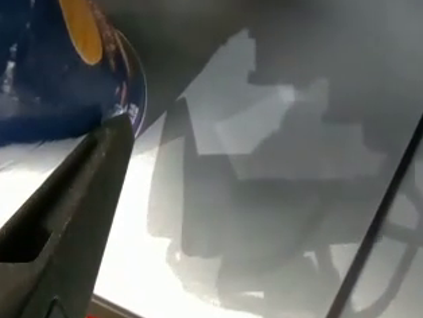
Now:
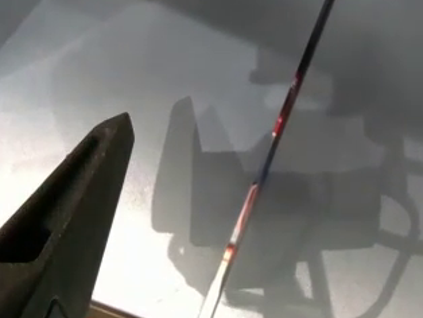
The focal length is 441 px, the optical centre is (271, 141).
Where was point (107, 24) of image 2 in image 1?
[225, 61]
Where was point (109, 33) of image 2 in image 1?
[227, 69]
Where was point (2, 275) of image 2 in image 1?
on the gripper
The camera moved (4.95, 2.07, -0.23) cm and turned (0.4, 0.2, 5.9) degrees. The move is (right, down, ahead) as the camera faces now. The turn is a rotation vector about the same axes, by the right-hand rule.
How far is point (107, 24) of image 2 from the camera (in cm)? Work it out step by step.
Match in image 1: (225, 61)
Lens distortion: small
Without the rotation = (225, 61) rotated by (-0.4, -0.2, -5.9) degrees = (216, 69)
Disparity in x = 216 - 107 = 109 px
Pixels from centre = 216 - 271 = -55 px
Depth = (focal length * move right - pixels from centre * move ahead) / disparity = (441 * 4.95 - (-55) * (-0.23)) / 109 = (2182.95 - 12.65) / 109 = 2170.3 / 109 = 19.9 cm
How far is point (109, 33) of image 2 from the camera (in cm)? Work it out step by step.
Match in image 1: (227, 69)
Lens distortion: small
Without the rotation = (227, 69) rotated by (-0.4, -0.2, -5.9) degrees = (218, 77)
Disparity in x = 218 - 109 = 109 px
Pixels from centre = 218 - 271 = -53 px
Depth = (focal length * move right - pixels from centre * move ahead) / disparity = (441 * 4.95 - (-53) * (-0.23)) / 109 = (2182.95 - 12.19) / 109 = 2170.76 / 109 = 19.9 cm
